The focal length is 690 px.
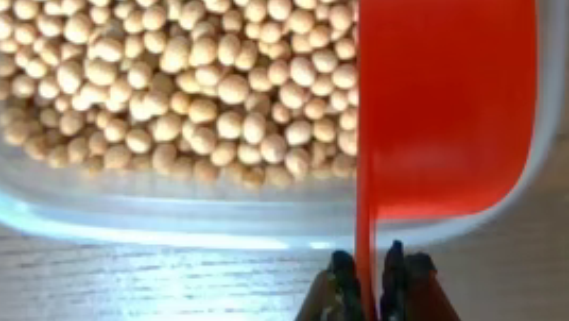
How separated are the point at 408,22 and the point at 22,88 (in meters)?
0.131

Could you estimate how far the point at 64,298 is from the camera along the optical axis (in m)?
0.271

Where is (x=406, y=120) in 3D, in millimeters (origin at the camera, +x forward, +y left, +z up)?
(92, -17, 5)

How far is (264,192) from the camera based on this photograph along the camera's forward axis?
187 mm

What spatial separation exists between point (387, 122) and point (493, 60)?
17mm

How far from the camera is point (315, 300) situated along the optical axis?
91mm

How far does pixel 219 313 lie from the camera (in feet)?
0.874

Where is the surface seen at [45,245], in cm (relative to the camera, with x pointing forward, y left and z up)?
(26.6, 8.6, -3.0)

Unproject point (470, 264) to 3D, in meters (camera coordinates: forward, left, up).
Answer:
(0.250, -0.068, -0.037)

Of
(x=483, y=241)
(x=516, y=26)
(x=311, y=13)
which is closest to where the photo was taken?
(x=516, y=26)

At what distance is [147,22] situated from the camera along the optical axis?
0.179 metres

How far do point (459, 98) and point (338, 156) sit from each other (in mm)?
94

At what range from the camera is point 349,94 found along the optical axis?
17.8cm

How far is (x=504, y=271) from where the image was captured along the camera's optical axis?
0.249 metres

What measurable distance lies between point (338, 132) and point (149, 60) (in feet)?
0.175

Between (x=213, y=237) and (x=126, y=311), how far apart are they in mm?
100

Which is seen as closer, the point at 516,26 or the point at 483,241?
the point at 516,26

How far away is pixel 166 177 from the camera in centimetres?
18.9

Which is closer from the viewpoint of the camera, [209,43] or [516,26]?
[516,26]

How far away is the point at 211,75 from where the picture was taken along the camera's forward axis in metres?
0.179

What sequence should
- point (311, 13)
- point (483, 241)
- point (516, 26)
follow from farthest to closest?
point (483, 241)
point (311, 13)
point (516, 26)

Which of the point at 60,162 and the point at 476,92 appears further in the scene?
the point at 60,162

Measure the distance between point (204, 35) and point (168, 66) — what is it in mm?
14
